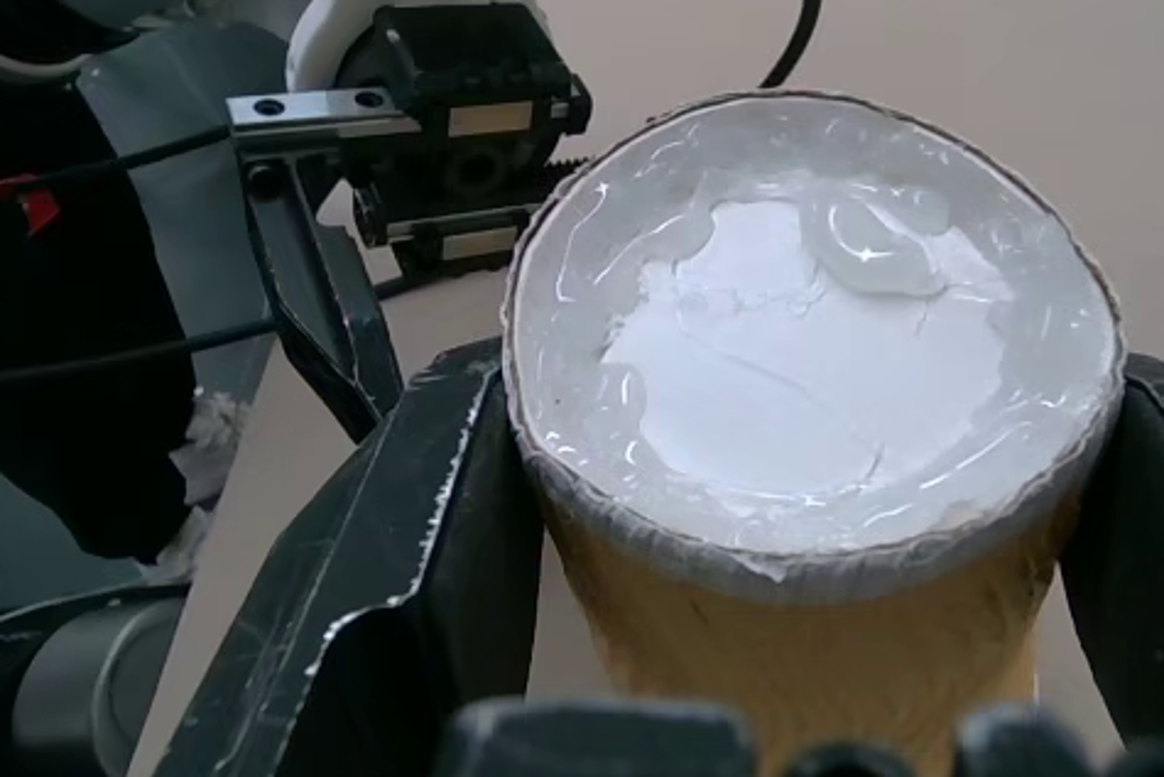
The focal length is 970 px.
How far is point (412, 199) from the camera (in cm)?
21.3
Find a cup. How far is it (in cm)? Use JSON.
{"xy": [817, 356], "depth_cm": 8.6}
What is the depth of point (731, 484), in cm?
7.7
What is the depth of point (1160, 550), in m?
0.075
